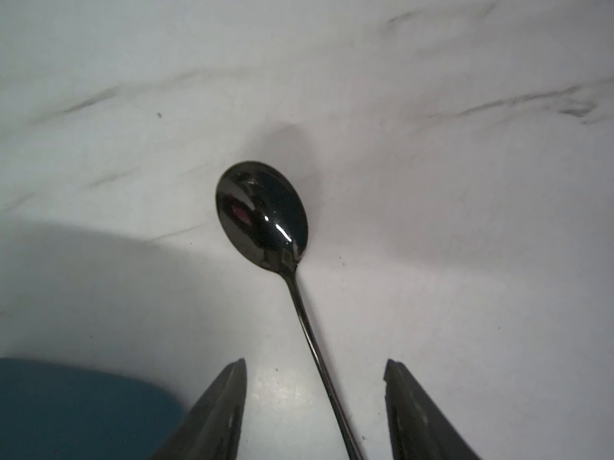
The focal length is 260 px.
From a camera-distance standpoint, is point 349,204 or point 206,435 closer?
point 206,435

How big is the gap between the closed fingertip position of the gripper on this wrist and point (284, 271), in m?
0.047

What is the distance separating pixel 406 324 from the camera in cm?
13.2

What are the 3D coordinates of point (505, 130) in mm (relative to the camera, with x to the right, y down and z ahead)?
(93, -44, 117)

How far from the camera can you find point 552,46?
11.2cm

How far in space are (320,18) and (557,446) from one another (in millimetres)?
239

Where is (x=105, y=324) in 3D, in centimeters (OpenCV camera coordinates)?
(-10.9, 4.8, 14.4)

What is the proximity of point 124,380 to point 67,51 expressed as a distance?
0.527ft

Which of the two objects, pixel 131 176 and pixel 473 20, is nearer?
pixel 473 20

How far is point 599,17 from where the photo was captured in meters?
0.109

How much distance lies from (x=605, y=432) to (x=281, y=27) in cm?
25.5

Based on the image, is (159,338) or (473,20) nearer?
(473,20)

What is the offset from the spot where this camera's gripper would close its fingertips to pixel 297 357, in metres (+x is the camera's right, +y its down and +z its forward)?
(-0.008, 0.014, 0.044)

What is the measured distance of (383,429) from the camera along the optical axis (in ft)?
0.463

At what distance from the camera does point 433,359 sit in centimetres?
13.4

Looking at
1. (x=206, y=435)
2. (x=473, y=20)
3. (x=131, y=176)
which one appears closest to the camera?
(x=206, y=435)

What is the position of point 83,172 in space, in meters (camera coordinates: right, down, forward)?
(-0.114, -0.028, 0.135)

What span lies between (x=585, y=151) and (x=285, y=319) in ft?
0.534

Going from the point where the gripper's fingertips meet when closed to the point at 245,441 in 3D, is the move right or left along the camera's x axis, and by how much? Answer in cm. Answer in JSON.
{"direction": "left", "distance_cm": 3.8}

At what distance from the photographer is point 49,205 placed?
5.46 inches

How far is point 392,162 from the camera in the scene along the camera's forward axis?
0.403ft

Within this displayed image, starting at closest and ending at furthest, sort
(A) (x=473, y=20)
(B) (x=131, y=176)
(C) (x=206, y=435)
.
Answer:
(C) (x=206, y=435) < (A) (x=473, y=20) < (B) (x=131, y=176)

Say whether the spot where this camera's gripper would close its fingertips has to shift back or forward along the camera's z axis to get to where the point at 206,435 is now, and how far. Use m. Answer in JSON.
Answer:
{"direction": "back", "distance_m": 0.033}

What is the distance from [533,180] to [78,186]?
0.743 ft

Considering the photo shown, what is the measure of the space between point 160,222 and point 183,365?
7.4 centimetres

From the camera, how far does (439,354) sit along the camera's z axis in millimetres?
133

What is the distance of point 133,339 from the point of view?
0.471 ft
